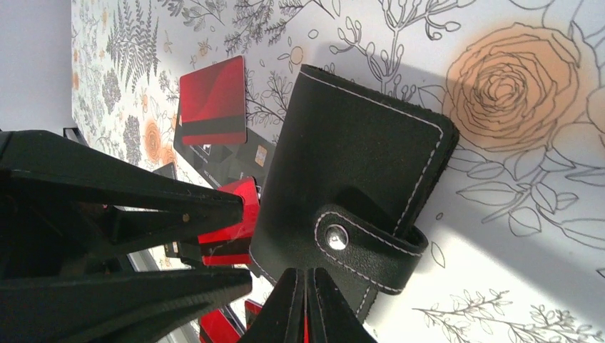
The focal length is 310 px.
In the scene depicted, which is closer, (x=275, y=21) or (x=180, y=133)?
(x=275, y=21)

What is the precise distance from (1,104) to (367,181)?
661 millimetres

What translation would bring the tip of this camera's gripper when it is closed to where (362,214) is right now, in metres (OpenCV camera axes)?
(0.020, -0.019, 0.021)

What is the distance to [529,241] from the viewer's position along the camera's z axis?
0.096 metres

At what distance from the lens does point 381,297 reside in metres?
0.135

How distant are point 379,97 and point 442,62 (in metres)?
0.026

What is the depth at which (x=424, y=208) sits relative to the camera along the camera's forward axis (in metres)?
0.118

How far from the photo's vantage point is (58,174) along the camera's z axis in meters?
0.099

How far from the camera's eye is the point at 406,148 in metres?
0.102

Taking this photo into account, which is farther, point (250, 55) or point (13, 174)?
point (250, 55)

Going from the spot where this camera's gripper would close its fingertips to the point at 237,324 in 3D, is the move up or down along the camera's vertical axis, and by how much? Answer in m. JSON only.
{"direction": "down", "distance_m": 0.073}

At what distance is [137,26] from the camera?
297 millimetres

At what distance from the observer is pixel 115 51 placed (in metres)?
0.348

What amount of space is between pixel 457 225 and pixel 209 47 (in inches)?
7.49

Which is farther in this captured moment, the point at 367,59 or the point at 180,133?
the point at 180,133

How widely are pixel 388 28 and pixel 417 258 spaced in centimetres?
8.8

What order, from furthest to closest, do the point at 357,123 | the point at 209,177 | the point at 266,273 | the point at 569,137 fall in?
the point at 209,177 → the point at 266,273 → the point at 357,123 → the point at 569,137

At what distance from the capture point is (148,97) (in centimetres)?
29.5

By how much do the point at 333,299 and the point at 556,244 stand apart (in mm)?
73

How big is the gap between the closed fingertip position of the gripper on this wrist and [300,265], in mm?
48

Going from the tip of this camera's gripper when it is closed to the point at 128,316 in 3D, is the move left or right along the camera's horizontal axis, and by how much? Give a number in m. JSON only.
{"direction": "left", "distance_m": 0.054}

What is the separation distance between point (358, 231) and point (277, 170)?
0.179 feet

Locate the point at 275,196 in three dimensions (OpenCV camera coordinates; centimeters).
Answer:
(-1.4, 1.1, 15.0)

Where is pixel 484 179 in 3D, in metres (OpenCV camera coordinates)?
(0.061, 0.002, 0.103)

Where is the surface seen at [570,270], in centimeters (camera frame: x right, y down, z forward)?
(7.8, 2.8, 8.9)

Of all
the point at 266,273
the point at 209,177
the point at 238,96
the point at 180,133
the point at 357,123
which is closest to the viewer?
the point at 357,123

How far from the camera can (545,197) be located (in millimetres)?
92
